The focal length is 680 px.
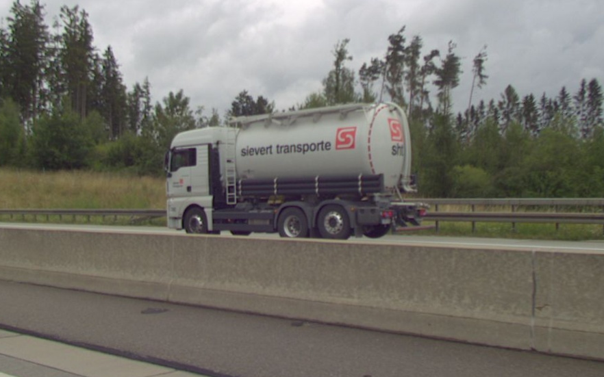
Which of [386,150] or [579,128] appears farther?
[579,128]

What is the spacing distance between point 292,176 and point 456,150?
472 cm

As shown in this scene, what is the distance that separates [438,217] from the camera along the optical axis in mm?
16847

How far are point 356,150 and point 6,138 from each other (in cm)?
6394

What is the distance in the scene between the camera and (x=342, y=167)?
18559 mm

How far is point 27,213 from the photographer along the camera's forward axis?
3900 centimetres

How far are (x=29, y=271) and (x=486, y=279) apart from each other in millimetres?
7715

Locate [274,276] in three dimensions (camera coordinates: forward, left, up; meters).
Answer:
(8.11, 0.33, -1.02)

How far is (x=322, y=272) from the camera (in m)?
7.73

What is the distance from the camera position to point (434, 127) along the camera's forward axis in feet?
55.4

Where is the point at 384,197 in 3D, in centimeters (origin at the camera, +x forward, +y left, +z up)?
(1835, -216, -22)

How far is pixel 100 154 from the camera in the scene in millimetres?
66770

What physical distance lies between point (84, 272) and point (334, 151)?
9.61 metres

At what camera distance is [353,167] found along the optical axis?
60.3 feet

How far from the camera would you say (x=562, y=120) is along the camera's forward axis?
4145 cm

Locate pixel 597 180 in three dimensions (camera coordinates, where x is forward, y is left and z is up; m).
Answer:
(40.06, -16.59, 0.46)

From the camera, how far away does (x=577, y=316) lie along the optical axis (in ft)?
20.2

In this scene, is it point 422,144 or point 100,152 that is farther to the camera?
point 100,152

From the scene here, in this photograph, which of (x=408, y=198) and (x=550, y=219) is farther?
(x=550, y=219)

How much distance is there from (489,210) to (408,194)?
2.14m

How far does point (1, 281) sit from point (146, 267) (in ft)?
12.5

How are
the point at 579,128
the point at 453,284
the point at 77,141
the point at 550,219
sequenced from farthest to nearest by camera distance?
1. the point at 77,141
2. the point at 579,128
3. the point at 550,219
4. the point at 453,284

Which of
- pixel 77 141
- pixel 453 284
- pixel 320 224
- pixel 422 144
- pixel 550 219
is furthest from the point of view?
pixel 77 141
